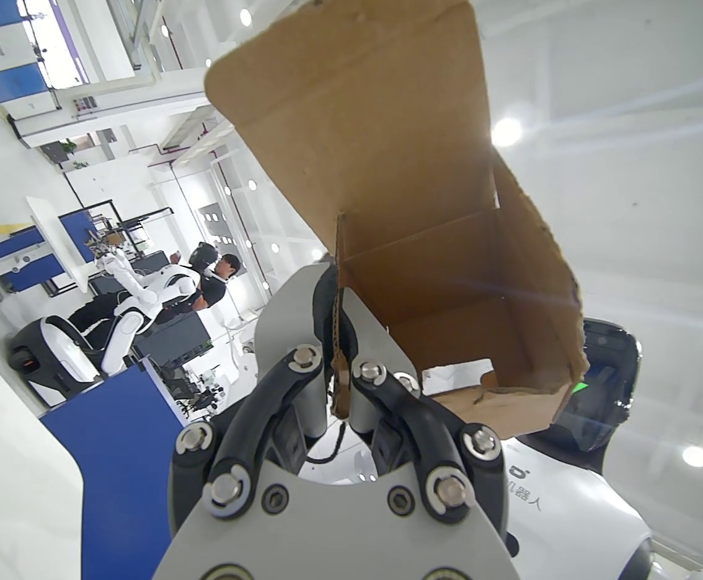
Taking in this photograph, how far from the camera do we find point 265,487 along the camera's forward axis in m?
0.061

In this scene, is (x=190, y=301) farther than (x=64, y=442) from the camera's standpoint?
Yes

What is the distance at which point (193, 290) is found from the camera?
2.220 meters

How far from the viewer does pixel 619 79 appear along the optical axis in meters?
3.058

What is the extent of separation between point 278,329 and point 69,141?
27.022 feet

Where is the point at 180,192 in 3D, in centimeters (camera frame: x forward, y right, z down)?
(685.3, -411.8, -235.3)

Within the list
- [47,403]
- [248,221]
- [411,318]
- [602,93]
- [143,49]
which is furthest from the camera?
[248,221]

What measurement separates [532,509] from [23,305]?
3.380 meters

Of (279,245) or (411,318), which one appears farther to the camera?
(279,245)

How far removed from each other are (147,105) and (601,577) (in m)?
7.578

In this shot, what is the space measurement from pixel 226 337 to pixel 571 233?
697.4 centimetres

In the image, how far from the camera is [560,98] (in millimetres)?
3526

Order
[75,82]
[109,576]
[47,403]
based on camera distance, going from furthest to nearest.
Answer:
[75,82] > [47,403] > [109,576]

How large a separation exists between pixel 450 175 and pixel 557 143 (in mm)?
4794

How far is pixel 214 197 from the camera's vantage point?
7.313 metres

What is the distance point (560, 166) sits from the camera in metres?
3.836

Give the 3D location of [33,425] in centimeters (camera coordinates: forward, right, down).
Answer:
(39.8, -49.2, 21.0)

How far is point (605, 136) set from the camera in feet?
11.130

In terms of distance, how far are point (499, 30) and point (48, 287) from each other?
5.930 m

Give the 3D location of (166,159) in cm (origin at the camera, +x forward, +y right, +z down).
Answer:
(670.6, -439.0, -310.6)

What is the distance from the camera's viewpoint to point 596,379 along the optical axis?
0.495m

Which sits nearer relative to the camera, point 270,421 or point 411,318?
point 270,421

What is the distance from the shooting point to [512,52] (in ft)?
11.789
